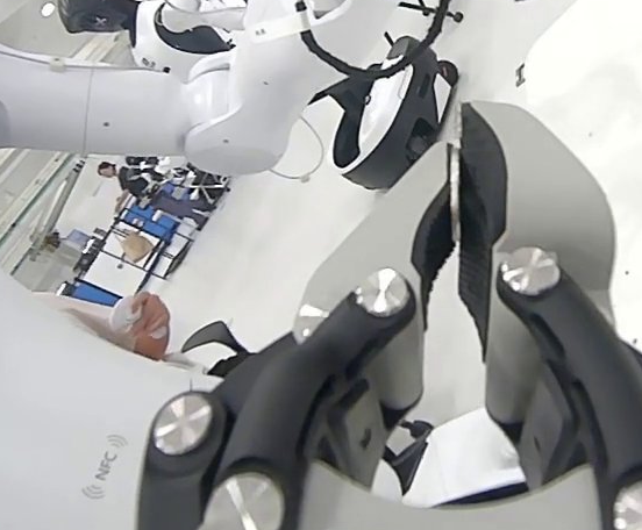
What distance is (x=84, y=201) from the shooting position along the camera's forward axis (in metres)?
5.172

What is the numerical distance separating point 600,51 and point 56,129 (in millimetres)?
486

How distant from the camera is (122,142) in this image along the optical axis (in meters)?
0.522

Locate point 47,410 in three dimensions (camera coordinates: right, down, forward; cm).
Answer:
(-16.2, 8.6, 39.0)

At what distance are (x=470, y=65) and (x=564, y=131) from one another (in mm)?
2266

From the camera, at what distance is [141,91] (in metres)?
0.509

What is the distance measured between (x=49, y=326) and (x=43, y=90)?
0.204m

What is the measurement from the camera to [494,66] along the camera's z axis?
2251 millimetres

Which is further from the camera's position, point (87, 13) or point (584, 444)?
point (87, 13)

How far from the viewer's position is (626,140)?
369 millimetres

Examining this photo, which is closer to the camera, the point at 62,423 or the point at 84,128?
the point at 62,423

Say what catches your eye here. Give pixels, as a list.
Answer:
- key [451,190]

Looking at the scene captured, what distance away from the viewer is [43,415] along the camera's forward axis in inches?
15.25

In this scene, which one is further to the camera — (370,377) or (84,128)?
(84,128)

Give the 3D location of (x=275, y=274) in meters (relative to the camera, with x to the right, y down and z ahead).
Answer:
(-0.222, 0.047, 3.260)

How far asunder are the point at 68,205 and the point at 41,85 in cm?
503.5

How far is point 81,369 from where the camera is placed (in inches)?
16.40

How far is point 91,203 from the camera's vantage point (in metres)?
5.177
